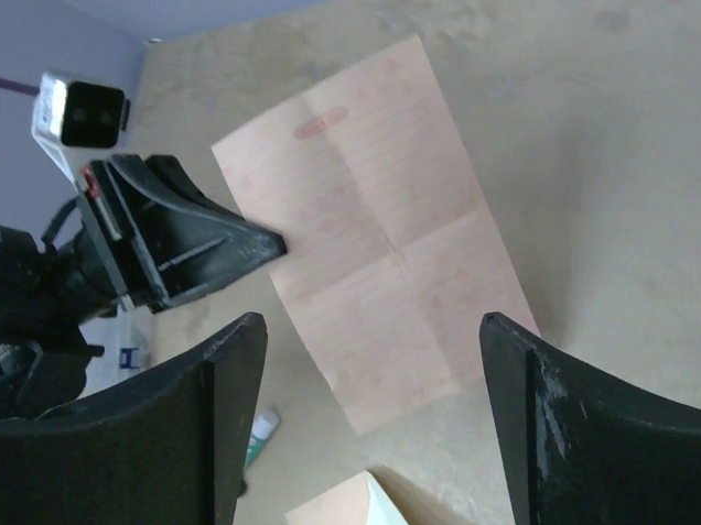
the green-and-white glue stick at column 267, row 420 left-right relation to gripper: left
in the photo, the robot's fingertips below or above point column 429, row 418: above
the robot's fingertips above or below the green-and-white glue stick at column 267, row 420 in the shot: above
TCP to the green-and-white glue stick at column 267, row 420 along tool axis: 14 cm
